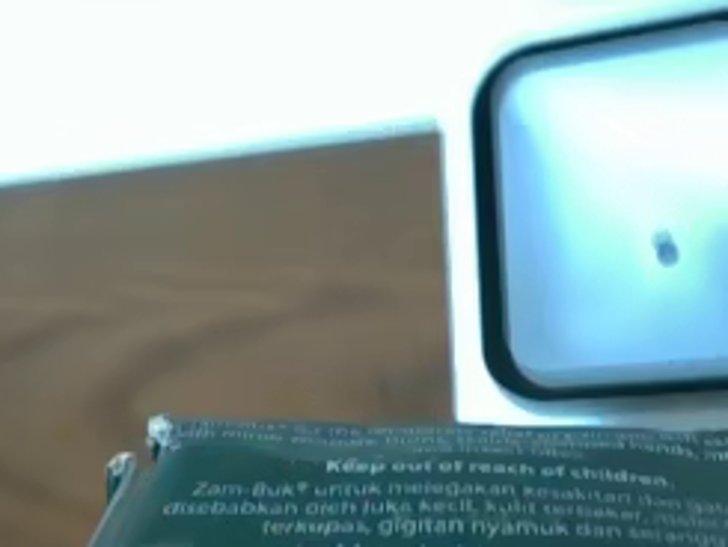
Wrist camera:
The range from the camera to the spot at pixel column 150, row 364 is 346 mm.
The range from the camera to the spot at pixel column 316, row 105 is 338 mm.
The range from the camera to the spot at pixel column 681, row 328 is 194 mm.
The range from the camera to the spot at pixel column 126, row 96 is 352 mm.
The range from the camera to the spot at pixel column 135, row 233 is 381 mm.
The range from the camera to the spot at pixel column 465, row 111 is 223 mm.
